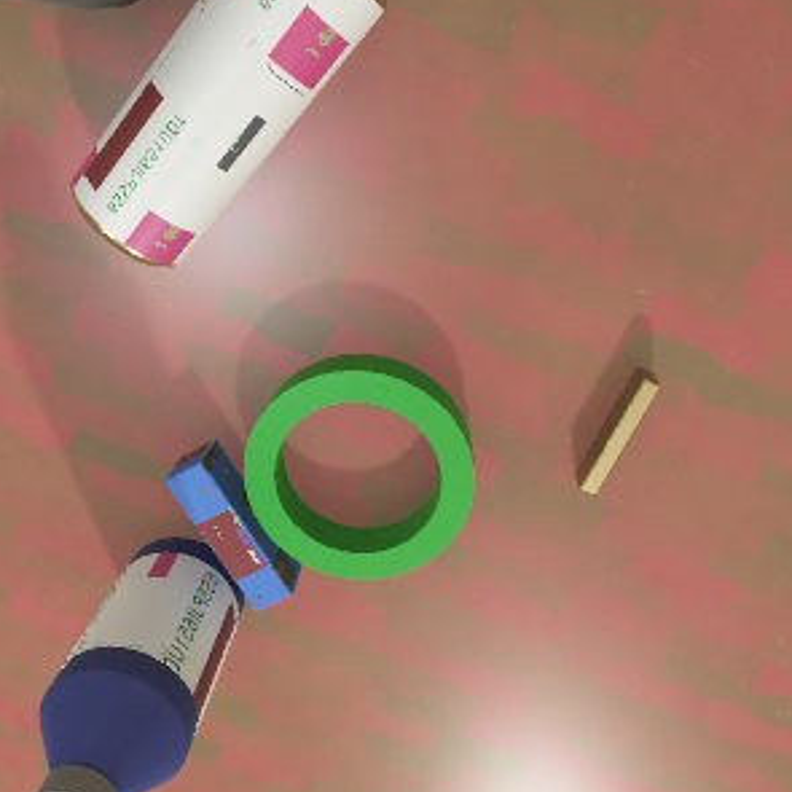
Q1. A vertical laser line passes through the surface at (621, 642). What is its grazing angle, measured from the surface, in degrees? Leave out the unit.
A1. 90

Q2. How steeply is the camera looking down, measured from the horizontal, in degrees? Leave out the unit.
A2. 69

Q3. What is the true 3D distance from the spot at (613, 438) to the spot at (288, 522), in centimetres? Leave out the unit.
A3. 14.9

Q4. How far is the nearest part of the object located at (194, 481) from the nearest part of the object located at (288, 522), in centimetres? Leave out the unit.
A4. 0.5

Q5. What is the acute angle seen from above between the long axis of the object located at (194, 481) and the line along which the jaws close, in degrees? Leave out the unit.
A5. 59

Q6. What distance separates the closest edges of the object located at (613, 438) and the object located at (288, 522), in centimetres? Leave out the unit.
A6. 4.6

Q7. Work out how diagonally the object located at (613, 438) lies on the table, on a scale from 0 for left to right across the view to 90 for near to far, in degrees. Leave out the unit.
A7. 67

